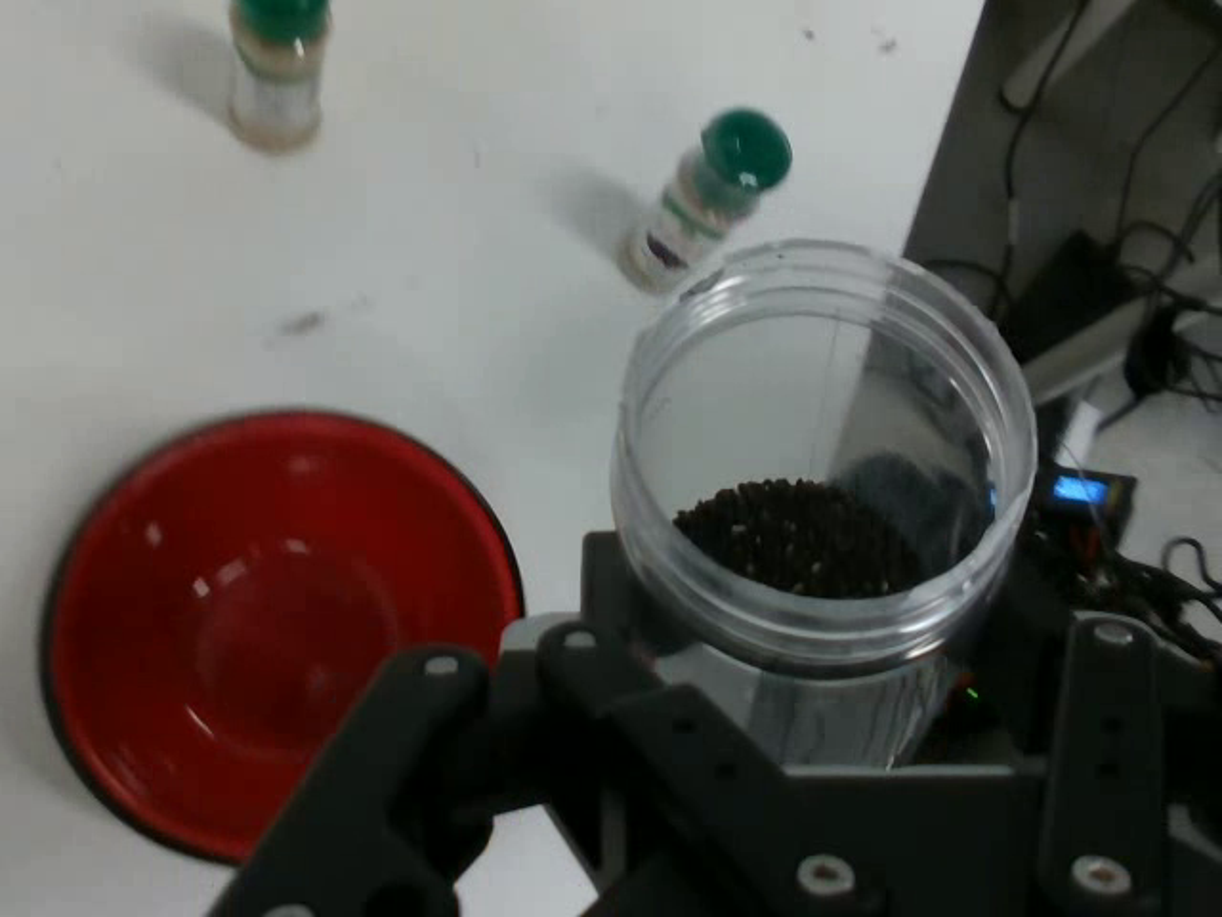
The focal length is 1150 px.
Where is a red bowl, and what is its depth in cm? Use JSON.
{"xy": [249, 631], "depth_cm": 43.2}
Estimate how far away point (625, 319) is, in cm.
52.8
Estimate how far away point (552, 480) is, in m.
0.495
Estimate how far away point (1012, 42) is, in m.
1.412
